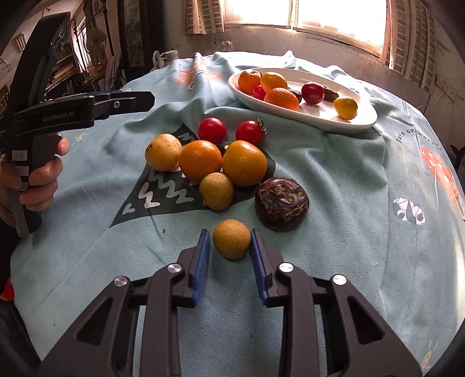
> What's the grasp width for the dark brown fruit seen at (281, 200) (inches)?
1.6 inches.
